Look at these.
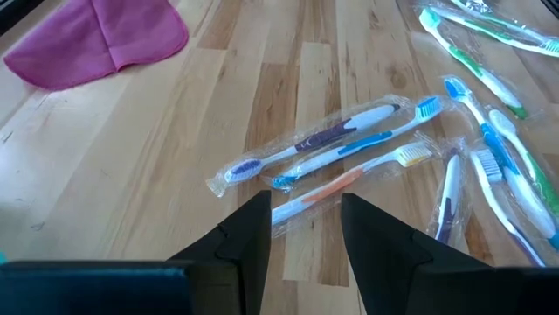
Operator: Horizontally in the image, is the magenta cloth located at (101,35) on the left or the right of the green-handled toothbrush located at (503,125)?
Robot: Left.
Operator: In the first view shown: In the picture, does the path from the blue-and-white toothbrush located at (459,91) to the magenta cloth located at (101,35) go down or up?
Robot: Up.
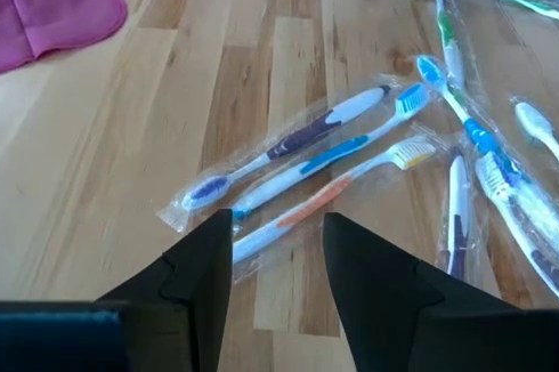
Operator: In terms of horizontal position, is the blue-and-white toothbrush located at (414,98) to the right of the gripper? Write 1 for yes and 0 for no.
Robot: 1
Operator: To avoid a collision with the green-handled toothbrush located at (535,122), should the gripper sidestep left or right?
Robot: Left.
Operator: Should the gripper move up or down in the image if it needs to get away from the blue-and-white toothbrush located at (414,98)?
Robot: Down.
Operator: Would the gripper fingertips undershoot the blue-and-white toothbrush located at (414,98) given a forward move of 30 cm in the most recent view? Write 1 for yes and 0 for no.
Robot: 0
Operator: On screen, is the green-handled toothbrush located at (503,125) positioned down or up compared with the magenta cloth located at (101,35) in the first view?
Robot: Down.
